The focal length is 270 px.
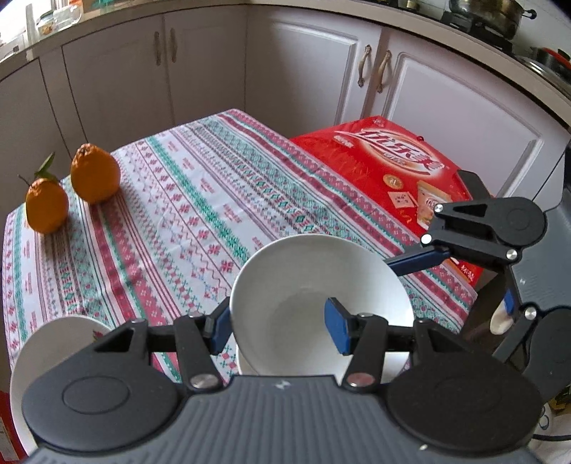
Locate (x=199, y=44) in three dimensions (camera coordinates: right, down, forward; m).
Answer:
(-0.327, -0.768, 0.798)

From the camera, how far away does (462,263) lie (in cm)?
34.7

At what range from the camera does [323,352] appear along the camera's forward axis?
6.28 inches

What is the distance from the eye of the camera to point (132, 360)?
0.061 m

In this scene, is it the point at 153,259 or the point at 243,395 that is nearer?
the point at 243,395

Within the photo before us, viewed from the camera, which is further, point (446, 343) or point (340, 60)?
point (340, 60)

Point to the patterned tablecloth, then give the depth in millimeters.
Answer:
(178, 214), 337 millimeters

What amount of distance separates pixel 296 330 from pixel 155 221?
253 mm

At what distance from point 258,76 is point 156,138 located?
76.8 cm

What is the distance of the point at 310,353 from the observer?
0.157 meters

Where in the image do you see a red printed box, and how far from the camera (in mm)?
[393,168], 469 mm

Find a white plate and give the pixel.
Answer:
[46,343]

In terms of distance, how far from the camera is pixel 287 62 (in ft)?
2.776

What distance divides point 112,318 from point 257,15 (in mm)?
1140

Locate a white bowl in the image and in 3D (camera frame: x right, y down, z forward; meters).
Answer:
(307, 271), at (0.017, 0.022, 0.183)

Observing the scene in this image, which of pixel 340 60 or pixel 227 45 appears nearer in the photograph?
pixel 340 60

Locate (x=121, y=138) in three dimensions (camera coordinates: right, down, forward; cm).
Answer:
(-63.8, -40.2, 85.8)

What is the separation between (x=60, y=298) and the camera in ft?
0.775

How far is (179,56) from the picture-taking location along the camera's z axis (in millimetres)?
783

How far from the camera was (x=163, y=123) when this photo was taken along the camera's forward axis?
0.955 metres

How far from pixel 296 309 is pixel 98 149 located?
34.3cm
